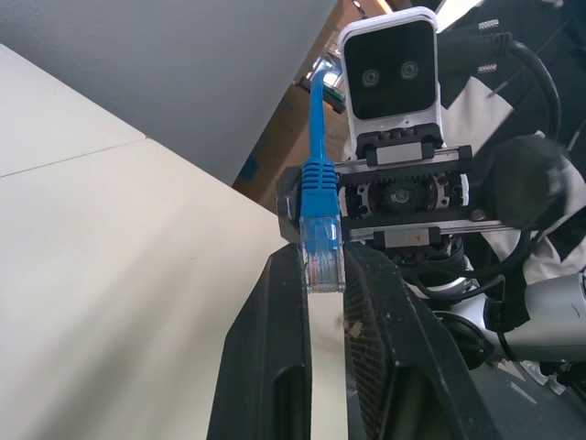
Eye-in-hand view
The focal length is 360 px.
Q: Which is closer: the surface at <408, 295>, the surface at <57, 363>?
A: The surface at <408, 295>
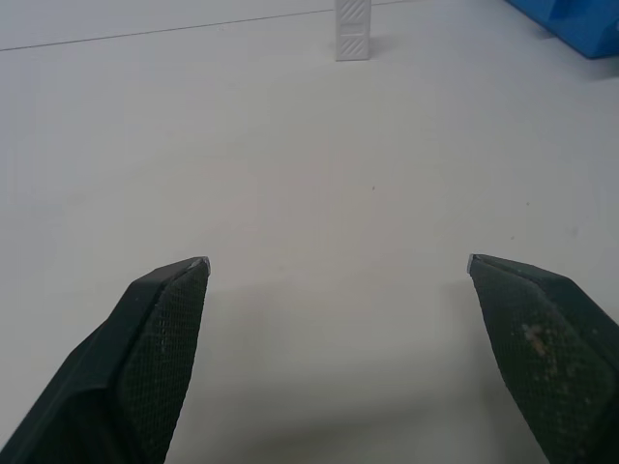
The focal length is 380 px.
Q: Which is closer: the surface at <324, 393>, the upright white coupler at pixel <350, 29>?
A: The surface at <324, 393>
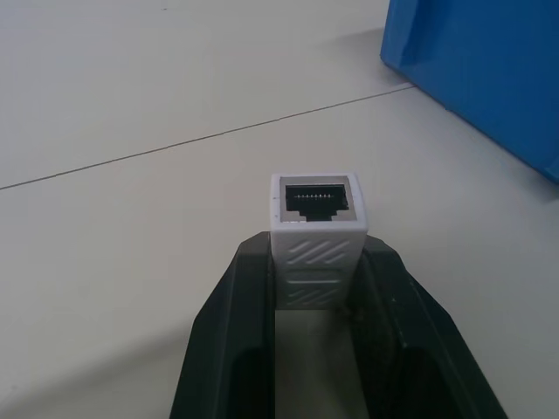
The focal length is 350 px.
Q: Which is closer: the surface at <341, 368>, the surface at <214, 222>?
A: The surface at <341, 368>
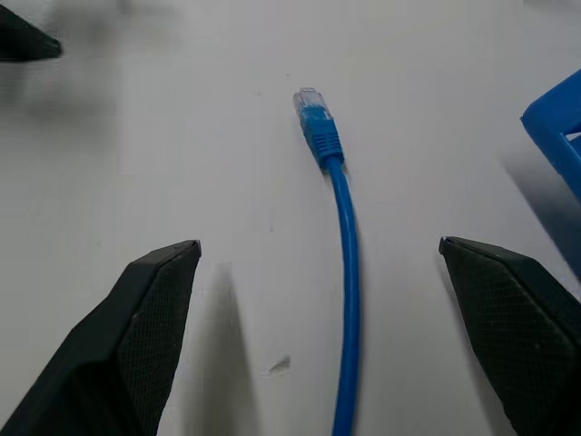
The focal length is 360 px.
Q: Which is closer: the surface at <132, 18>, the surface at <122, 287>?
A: The surface at <122, 287>
